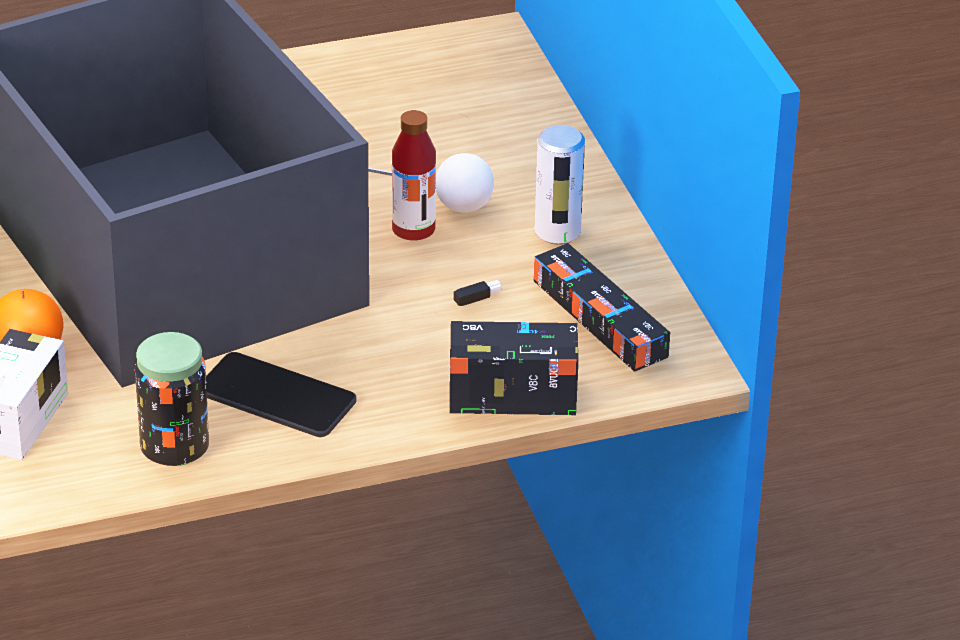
In this picture, how far from the camera is the surface at (772, 137)? No need to be exact.
Roughly 3.1 m
Tell me the distance from the viewpoint to the can near (559, 184). No need to be exact.
Roughly 3.4 m
Please compare the surface at (907, 231) and the ball near (464, 182) and say which is nearer to the camera.
The ball near (464, 182)
Depth estimate for the bottle near (413, 179), please. No need to be exact.
Roughly 3.4 m
